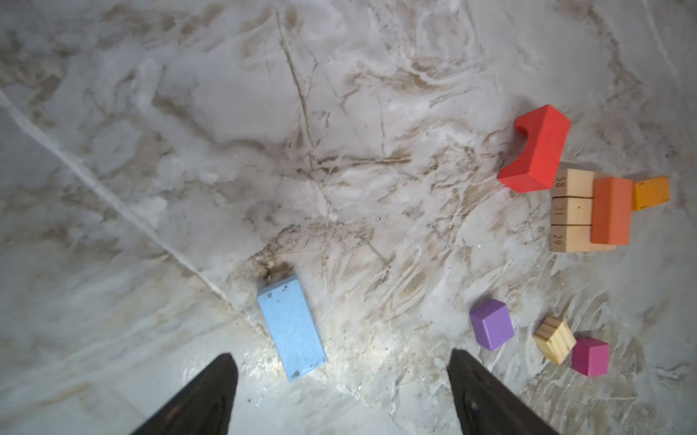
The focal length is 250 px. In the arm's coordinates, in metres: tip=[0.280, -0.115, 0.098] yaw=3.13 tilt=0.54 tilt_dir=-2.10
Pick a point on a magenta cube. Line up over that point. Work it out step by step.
Magenta cube: at (590, 357)
Going straight down, the gripper lands at: (310, 307)
Error right in the picture ≈ 0.288 m
Error up in the picture ≈ -0.073 m
Picture right, in the arm's axes = (cos(yaw), sin(yaw)) = (cos(3.13), sin(3.13)) = (-1.000, 0.012)
Picture up, in the arm's axes = (-sin(yaw), cos(yaw)) = (-0.012, -1.000)
Move = error right · picture right + error up · picture up = 0.288 · (-1.000, 0.012) + (-0.073) · (-0.012, -1.000) = (-0.287, 0.076) m
Goal = tip + move = (0.280, -0.115) + (-0.287, 0.076) = (-0.007, -0.039) m
Distance to move = √((-0.287)² + 0.076²) = 0.297 m
Already lined up (within 0.02 m)? 0.297 ≥ 0.02, so no
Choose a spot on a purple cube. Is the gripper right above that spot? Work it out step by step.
Purple cube: at (491, 323)
Going straight down, the gripper lands at: (310, 307)
Error right in the picture ≈ 0.157 m
Error up in the picture ≈ -0.027 m
Picture right, in the arm's axes = (cos(yaw), sin(yaw)) = (cos(3.13), sin(3.13)) = (-1.000, 0.012)
Picture up, in the arm's axes = (-sin(yaw), cos(yaw)) = (-0.012, -1.000)
Move = error right · picture right + error up · picture up = 0.157 · (-1.000, 0.012) + (-0.027) · (-0.012, -1.000) = (-0.157, 0.029) m
Goal = tip + move = (0.280, -0.115) + (-0.157, 0.029) = (0.123, -0.086) m
Distance to move = √((-0.157)² + 0.029²) = 0.160 m
Lined up (within 0.02 m)? 0.160 ≥ 0.02, so no
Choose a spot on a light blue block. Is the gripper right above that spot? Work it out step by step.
Light blue block: at (291, 327)
Going straight down, the gripper lands at: (310, 307)
Error right in the picture ≈ -0.012 m
Error up in the picture ≈ -0.011 m
Picture right, in the arm's axes = (cos(yaw), sin(yaw)) = (cos(3.13), sin(3.13)) = (-1.000, 0.012)
Picture up, in the arm's axes = (-sin(yaw), cos(yaw)) = (-0.012, -1.000)
Move = error right · picture right + error up · picture up = -0.012 · (-1.000, 0.012) + (-0.011) · (-0.012, -1.000) = (0.012, 0.011) m
Goal = tip + move = (0.280, -0.115) + (0.012, 0.011) = (0.292, -0.104) m
Distance to move = √(0.012² + 0.011²) = 0.016 m
Lined up (within 0.02 m)? 0.016 < 0.02, so yes
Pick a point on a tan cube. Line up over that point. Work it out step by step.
Tan cube: at (554, 339)
Going straight down, the gripper lands at: (310, 307)
Error right in the picture ≈ 0.236 m
Error up in the picture ≈ -0.049 m
Picture right, in the arm's axes = (cos(yaw), sin(yaw)) = (cos(3.13), sin(3.13)) = (-1.000, 0.012)
Picture up, in the arm's axes = (-sin(yaw), cos(yaw)) = (-0.012, -1.000)
Move = error right · picture right + error up · picture up = 0.236 · (-1.000, 0.012) + (-0.049) · (-0.012, -1.000) = (-0.235, 0.052) m
Goal = tip + move = (0.280, -0.115) + (-0.235, 0.052) = (0.045, -0.063) m
Distance to move = √((-0.235)² + 0.052²) = 0.241 m
Already lined up (within 0.02 m)? 0.241 ≥ 0.02, so no
